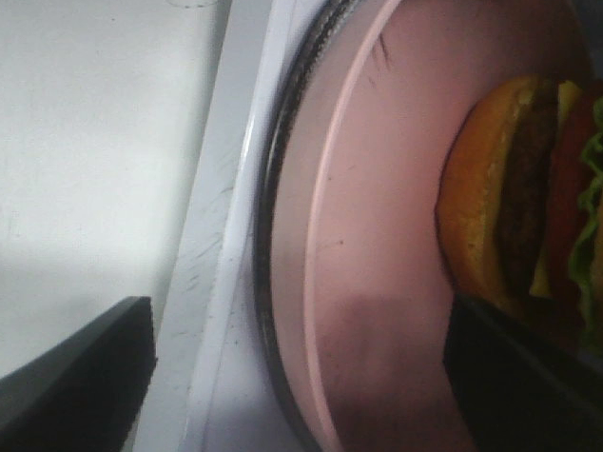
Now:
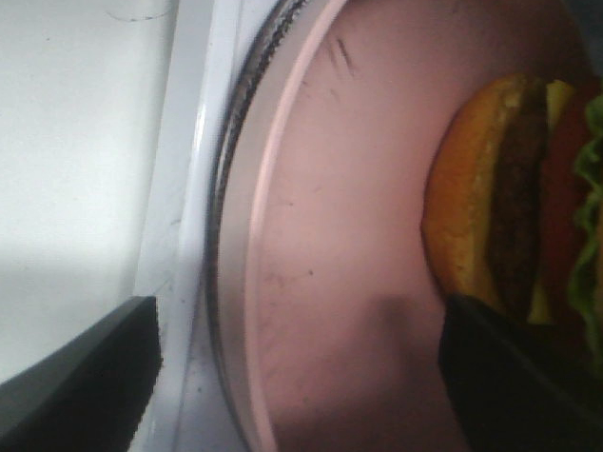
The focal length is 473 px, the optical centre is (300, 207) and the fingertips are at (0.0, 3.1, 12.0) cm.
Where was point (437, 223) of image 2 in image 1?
[451, 206]
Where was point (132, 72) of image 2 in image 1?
[184, 56]
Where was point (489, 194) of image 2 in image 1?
[501, 180]
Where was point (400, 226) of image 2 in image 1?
[418, 207]
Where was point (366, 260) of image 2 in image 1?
[388, 236]
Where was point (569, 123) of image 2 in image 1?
[577, 118]
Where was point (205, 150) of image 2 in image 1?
[259, 126]
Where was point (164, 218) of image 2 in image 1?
[214, 188]
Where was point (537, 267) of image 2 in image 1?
[541, 246]
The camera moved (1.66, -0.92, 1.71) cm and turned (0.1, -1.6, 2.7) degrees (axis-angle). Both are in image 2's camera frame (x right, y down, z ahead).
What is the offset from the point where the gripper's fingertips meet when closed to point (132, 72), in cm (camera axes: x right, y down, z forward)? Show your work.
In image 1: (184, 56)
Lens distortion: small
With the camera's turn undone = (184, 56) rotated by (-0.1, 1.6, -2.7) degrees = (191, 63)
Disparity in x = 191 - 132 = 59 px
Pixels from centre = 191 - 300 = -109 px
Depth = (focal length * move right - pixels from centre * move ahead) / disparity = (473 * 1.66 - (-109) * 1.71) / 59 = (785.18 - (-186.39)) / 59 = 971.57 / 59 = 16.5 cm
Right of the camera = (x - centre x) * depth / focal length = (132 - 300) * 16.5 / 473 = -5.9 cm
Down from the camera = (y - centre y) * depth / focal length = (72 - 207) * 16.5 / 473 = -4.7 cm
Offset = (right, down, depth) - fingertips = (-5.9, -4.7, 16.5) - (0.0, 3.1, 12.0) = (-5.9, -7.8, 4.5) cm
Between the fingers? no
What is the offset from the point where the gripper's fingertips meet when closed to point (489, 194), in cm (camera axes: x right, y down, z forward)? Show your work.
In image 1: (501, 180)
Lens distortion: small
With the camera's turn undone = (501, 180) rotated by (-0.1, 1.6, -2.7) degrees = (515, 171)
Disparity in x = 515 - 489 = 26 px
Pixels from centre = 515 - 300 = 215 px
Depth = (focal length * move right - pixels from centre * move ahead) / disparity = (473 * 1.66 - 215 * 1.71) / 26 = (785.18 - 367.65) / 26 = 417.53 / 26 = 16.1 cm
Right of the camera = (x - centre x) * depth / focal length = (489 - 300) * 16.1 / 473 = 6.4 cm
Down from the camera = (y - centre y) * depth / focal length = (194 - 207) * 16.1 / 473 = -0.4 cm
Offset = (right, down, depth) - fingertips = (6.4, -0.4, 16.1) - (0.0, 3.1, 12.0) = (6.4, -3.5, 4.1) cm
Between the fingers? no
